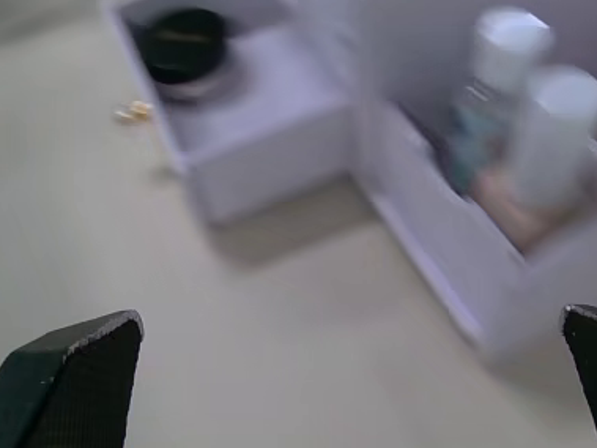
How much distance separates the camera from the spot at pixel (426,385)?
around 27.0 cm

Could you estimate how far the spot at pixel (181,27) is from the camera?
around 35.6 cm

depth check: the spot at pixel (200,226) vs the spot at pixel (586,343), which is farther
the spot at pixel (200,226)

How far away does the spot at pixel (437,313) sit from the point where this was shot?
around 29.1 cm

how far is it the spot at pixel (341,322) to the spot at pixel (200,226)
around 9.5 cm

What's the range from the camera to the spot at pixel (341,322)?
around 29.1 cm

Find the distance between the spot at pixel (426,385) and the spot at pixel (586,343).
around 18.3 cm

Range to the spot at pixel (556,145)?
around 20.6 cm

